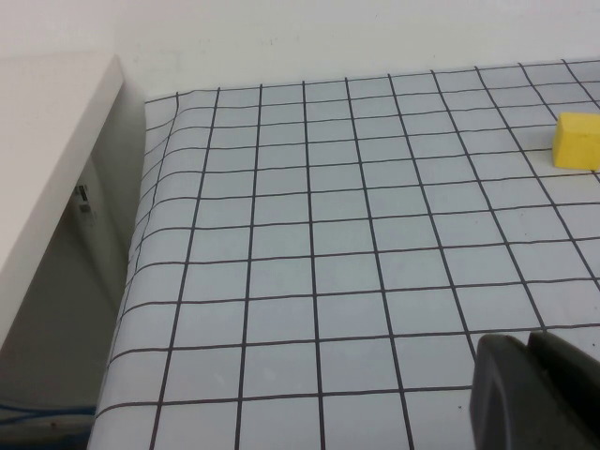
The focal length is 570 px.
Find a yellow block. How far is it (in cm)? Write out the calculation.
Position in the image: (575, 140)
Edge pixels: (576, 112), (576, 169)
Apparent size = 169 - 112 = 57 px
Real size: about 5.3 cm
Depth = focal length * real size / apparent size = 570 * 5.3 / 57 = 53.0 cm
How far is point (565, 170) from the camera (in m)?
0.541
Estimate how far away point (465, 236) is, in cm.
47.4
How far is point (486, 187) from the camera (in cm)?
52.4
